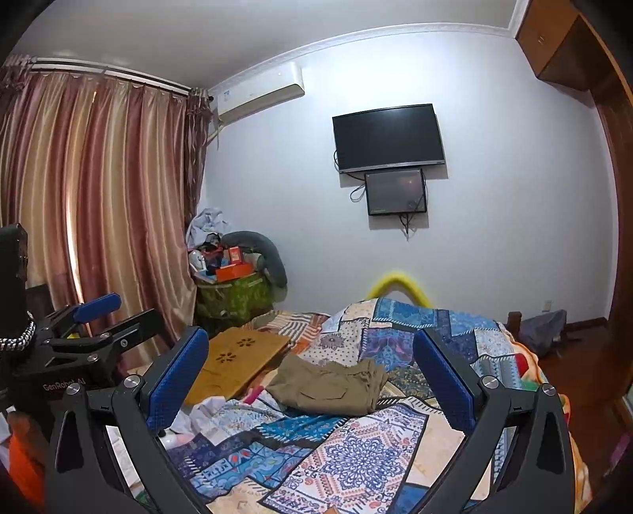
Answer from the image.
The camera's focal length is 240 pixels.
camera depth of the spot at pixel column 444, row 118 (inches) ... 50.8
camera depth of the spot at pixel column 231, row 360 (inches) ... 33.3
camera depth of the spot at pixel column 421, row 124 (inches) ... 51.9
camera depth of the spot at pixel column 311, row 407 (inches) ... 19.8
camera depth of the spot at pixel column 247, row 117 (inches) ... 75.2
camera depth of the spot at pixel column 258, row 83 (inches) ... 64.7
